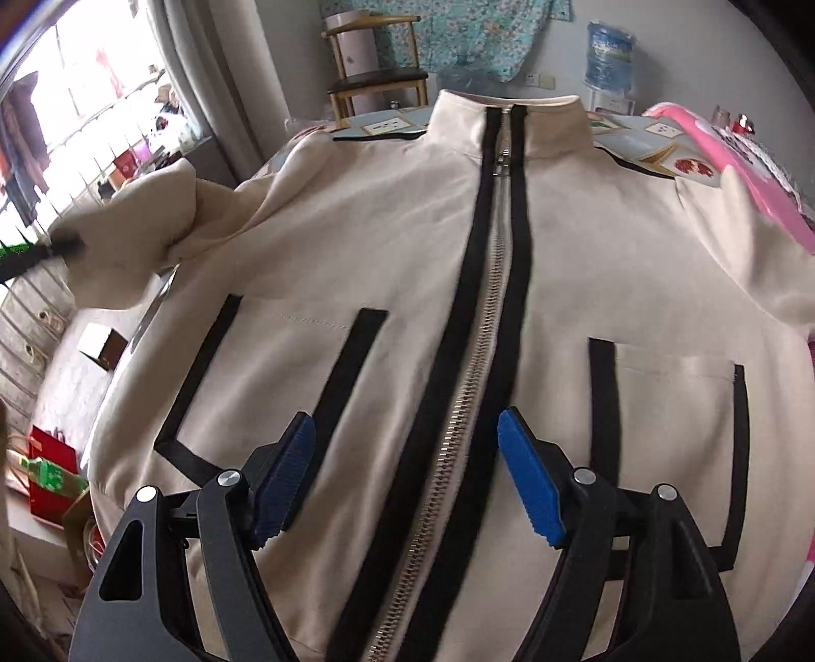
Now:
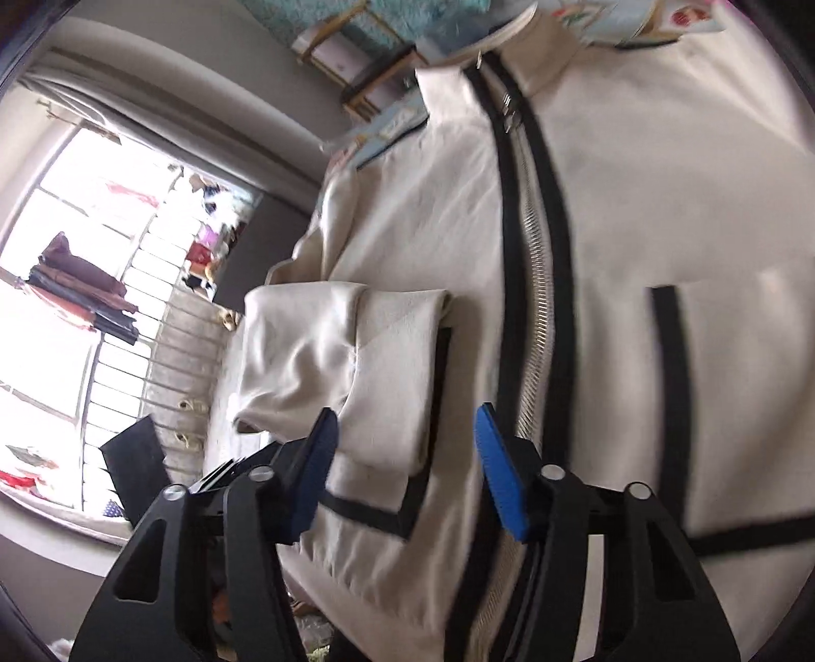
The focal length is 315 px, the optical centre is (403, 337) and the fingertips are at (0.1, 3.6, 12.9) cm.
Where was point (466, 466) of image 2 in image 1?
[370, 453]
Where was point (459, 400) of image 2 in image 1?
[380, 382]
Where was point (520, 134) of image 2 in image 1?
[505, 183]
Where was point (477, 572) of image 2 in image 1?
[371, 581]
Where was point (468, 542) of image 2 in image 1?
[364, 544]
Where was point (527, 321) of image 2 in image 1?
[472, 328]
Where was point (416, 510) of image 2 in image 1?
[303, 497]
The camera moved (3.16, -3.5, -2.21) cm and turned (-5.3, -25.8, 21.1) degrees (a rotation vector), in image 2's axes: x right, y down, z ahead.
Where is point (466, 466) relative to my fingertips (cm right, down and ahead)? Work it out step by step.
In image 1: (370, 453)
Lens distortion: small
With the camera's turn undone = (370, 453) rotated by (5.3, 25.8, -21.1) degrees = (555, 407)
Shift in x = 555 - 466 = 89 px
Pixels from centre = 555 - 403 = 152 px
Depth = (focal length × move right - pixels from centre × move ahead) / shift = (315 × 3.16 - 152 × (-2.21)) / 89 = (995.4 - (-335.92)) / 89 = 1331.32 / 89 = 15.0 cm
Right of the camera ≈ 3.2 cm
Down from the camera ≈ 6.5 cm
From the fingertips = (right, down, depth) - fingertips = (3.2, 6.5, 15.0) - (0.1, 3.6, 12.9) = (3.1, 2.9, 2.1) cm
Between the fingers? no
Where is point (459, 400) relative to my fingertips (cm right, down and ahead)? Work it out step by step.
In image 1: (380, 382)
Lens distortion: small
With the camera's turn undone = (380, 382) rotated by (5.3, 25.8, -21.1) degrees = (538, 333)
Shift in x = 538 - 459 = 79 px
Pixels from centre = 538 - 403 = 135 px
Depth = (focal length × move right - pixels from centre × move ahead) / shift = (315 × 3.16 - 135 × (-2.21)) / 79 = (995.4 - (-298.35)) / 79 = 1293.75 / 79 = 16.4 cm
Right of the camera = (x - centre x) × depth / focal length = (459 - 403) × 16.4 / 315 = 2.9 cm
Down from the camera = (y - centre y) × depth / focal length = (400 - 337) × 16.4 / 315 = 3.3 cm
From the fingertips = (right, down, depth) - fingertips = (2.9, 3.3, 16.4) - (0.1, 3.6, 12.9) = (2.8, -0.3, 3.5) cm
Between the fingers? no
